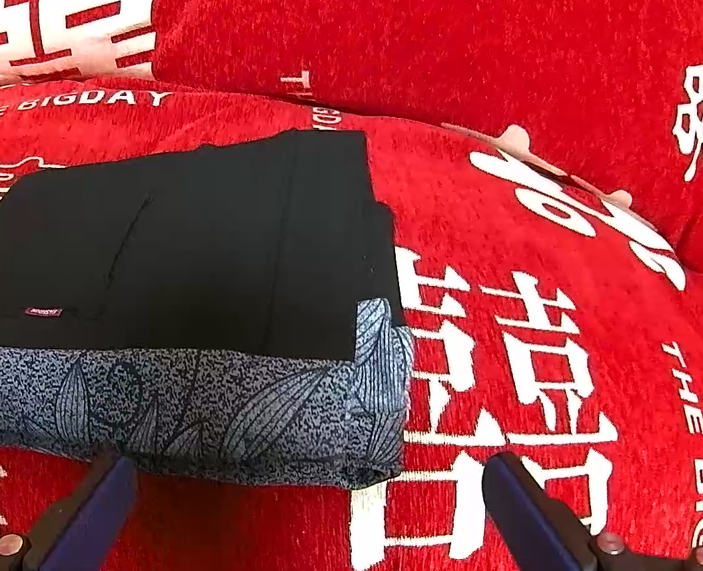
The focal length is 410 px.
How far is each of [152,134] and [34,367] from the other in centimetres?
33.4

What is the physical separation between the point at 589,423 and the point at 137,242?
0.31 metres

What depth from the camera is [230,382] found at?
0.472 ft

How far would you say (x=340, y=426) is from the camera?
0.476ft

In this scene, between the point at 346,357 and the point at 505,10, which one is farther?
the point at 505,10

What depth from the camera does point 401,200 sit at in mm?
351

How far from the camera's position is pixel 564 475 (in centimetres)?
22.0

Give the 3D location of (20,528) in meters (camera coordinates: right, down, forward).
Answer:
(-0.186, 0.133, 0.144)

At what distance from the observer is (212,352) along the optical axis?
152mm

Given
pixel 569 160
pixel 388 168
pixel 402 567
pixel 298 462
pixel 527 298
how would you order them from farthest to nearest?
pixel 569 160
pixel 388 168
pixel 527 298
pixel 402 567
pixel 298 462

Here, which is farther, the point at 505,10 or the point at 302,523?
the point at 505,10

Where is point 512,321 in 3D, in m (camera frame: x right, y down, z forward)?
(0.118, 0.024, 0.285)

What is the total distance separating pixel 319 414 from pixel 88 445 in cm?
9.7

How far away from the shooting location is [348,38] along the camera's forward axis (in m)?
0.38

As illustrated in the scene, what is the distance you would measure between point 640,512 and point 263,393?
0.950 feet

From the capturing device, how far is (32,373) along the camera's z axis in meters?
0.13

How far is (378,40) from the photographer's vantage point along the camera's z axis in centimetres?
37.7

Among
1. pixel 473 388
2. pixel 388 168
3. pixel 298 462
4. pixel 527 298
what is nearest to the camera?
pixel 298 462

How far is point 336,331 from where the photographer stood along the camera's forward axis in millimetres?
167

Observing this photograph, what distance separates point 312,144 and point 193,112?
26.4 centimetres

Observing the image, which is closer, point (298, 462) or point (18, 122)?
point (298, 462)

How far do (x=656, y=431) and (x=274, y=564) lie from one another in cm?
31.2

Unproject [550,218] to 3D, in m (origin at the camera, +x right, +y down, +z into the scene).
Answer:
(0.219, -0.078, 0.411)
